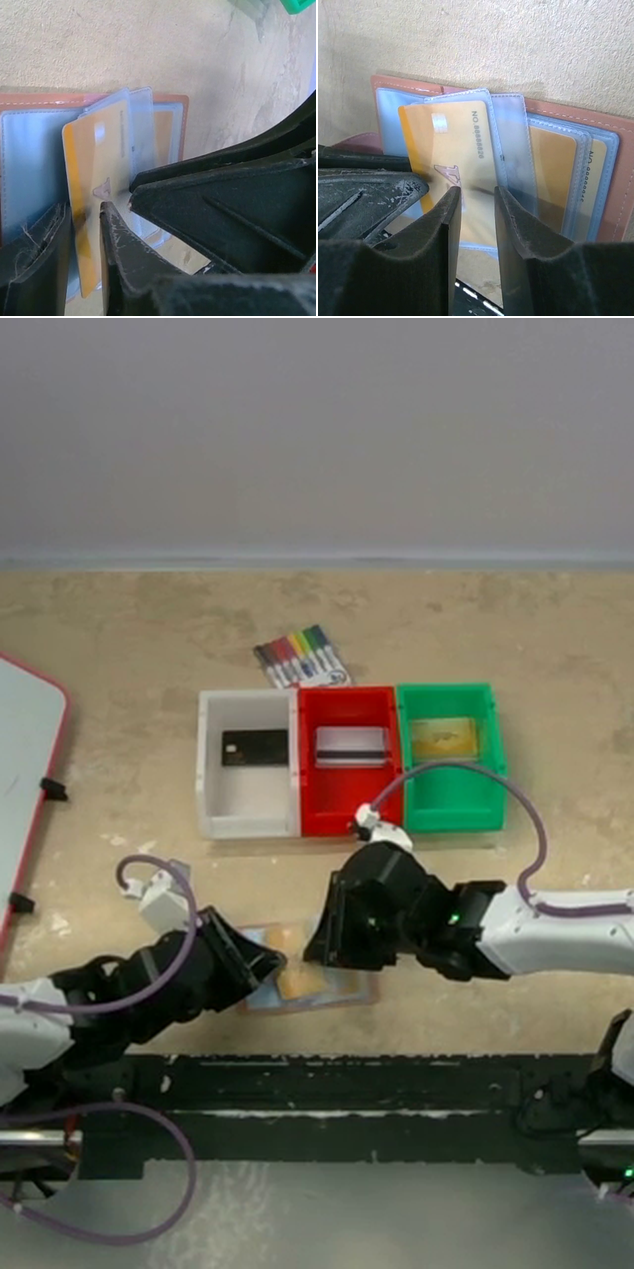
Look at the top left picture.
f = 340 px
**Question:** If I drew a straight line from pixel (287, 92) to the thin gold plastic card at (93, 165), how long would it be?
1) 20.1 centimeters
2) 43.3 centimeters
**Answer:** 2

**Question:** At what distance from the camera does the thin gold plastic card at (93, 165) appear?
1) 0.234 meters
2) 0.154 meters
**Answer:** 2

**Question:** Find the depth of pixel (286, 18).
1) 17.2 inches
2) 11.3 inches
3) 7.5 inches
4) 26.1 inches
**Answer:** 1

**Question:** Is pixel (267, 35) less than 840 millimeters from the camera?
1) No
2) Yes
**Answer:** 2

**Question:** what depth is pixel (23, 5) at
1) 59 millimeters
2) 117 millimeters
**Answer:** 2

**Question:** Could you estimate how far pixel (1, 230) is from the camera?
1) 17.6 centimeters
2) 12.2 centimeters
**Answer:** 2

